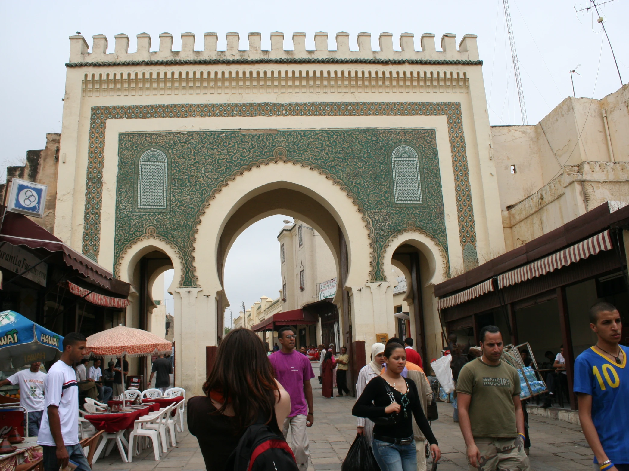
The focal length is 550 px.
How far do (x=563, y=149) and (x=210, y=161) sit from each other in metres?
8.51

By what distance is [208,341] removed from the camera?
38.3 feet

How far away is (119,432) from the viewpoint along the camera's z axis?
6.04 metres

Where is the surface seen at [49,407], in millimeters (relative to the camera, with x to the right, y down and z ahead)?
(-1689, 1098, 3457)

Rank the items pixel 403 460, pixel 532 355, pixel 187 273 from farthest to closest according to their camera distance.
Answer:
pixel 187 273 → pixel 532 355 → pixel 403 460

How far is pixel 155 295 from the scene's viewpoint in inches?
1002

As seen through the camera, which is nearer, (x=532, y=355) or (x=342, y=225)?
(x=532, y=355)

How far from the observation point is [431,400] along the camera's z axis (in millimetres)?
4332

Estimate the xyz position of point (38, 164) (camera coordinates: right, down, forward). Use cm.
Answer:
(-659, -170, 1297)

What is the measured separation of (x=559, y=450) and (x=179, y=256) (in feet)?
28.0

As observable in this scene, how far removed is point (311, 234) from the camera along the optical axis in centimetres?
2945

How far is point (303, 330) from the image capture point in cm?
3243

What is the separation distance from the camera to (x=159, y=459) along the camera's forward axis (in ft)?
20.5

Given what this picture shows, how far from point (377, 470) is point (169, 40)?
39.7 feet

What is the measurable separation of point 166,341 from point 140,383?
5.26 meters

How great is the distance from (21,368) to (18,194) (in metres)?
2.39

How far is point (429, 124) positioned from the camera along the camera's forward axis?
13.3m

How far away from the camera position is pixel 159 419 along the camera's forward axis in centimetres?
649

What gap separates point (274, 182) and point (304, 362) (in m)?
8.22

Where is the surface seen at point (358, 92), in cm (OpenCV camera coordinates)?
(105, -346, 1322)

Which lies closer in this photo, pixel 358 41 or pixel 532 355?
pixel 532 355

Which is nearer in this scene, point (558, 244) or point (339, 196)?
point (558, 244)

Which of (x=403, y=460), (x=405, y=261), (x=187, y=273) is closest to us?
(x=403, y=460)
